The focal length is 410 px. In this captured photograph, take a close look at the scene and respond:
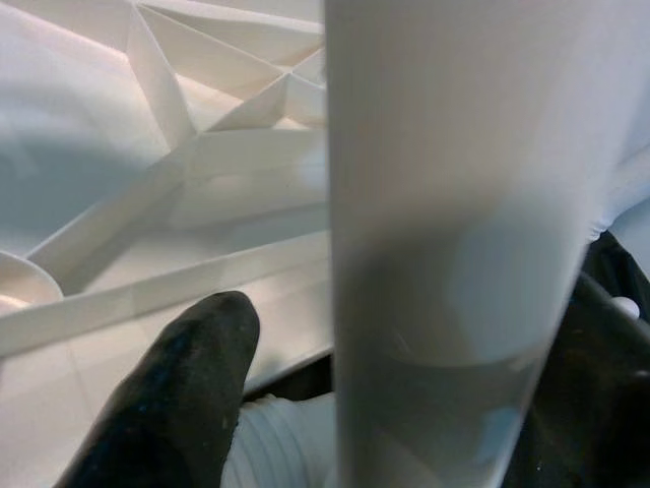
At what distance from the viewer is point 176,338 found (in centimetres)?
7.1

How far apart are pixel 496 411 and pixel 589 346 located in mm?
19

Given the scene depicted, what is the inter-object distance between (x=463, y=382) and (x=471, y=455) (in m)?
0.02

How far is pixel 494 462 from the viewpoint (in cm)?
8.3

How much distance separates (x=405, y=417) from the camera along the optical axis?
0.07m

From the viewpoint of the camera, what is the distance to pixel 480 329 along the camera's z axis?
62 millimetres

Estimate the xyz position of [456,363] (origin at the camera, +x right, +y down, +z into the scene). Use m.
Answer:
(0.021, 0.020, 0.064)

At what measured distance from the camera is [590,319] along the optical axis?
62 millimetres

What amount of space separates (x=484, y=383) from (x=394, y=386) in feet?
0.05

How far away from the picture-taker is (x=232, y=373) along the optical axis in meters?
0.08

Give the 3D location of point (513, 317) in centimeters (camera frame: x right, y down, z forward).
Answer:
(2.9, 1.2, 6.3)

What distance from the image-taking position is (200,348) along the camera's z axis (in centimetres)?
7.1

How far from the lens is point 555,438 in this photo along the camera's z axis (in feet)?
0.21

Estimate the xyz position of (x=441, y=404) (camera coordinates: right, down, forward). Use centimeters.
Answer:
(1.9, 2.7, 6.8)

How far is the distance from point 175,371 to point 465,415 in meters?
0.05

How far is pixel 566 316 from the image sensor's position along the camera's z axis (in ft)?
0.21

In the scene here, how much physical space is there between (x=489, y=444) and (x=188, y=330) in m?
0.06
